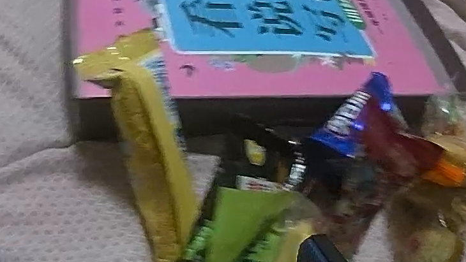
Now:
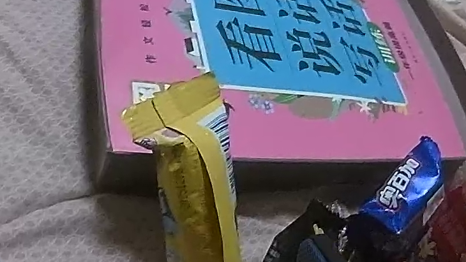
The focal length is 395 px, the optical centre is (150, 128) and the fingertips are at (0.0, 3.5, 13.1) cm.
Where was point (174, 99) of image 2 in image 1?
[118, 49]
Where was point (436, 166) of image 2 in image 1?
[389, 97]
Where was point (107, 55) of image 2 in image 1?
[82, 36]
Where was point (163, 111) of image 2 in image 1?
[108, 58]
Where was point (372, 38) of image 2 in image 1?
[337, 2]
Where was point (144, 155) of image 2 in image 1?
[103, 99]
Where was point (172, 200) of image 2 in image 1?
[124, 126]
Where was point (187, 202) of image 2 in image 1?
[132, 123]
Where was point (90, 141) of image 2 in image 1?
[68, 101]
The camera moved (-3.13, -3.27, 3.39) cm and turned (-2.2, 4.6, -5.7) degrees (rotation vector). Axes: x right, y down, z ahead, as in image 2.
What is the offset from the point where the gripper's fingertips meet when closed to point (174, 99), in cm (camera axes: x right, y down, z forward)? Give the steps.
Same point in image 1: (118, 49)
Lens distortion: small
Without the rotation = (118, 49) rotated by (2.2, -4.6, 5.7) degrees = (94, 28)
Parallax in x = 94 - 174 = -80 px
Pixels from centre = 94 - 150 = -56 px
Depth = (focal length * move right - pixels from centre * move ahead) / parallax = (395 * (-3.13) - (-56) * 3.39) / (-80) = (-1236.35 - (-189.84)) / (-80) = -1046.51 / (-80) = 13.1 cm
Right of the camera = (x - centre x) * depth / focal length = (174 - 150) * 13.1 / 395 = 0.8 cm
Down from the camera = (y - centre y) * depth / focal length = (99 - 128) * 13.1 / 395 = -1.0 cm
From the fingertips = (right, down, depth) - fingertips = (0.8, -1.0, 13.1) - (0.0, 3.5, 13.1) = (0.8, -4.5, 0.0) cm
Between the fingers? no
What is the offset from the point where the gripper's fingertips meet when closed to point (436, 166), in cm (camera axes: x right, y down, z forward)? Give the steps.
Same point in image 1: (389, 97)
Lens distortion: too large to triangulate
Estimated depth: about 16.1 cm
Right of the camera: about 14.6 cm
Down from the camera: about 1.9 cm
From the fingertips = (right, down, depth) - fingertips = (14.6, 1.9, 16.1) - (0.0, 3.5, 13.1) = (14.6, -1.6, 3.0) cm
Between the fingers? no
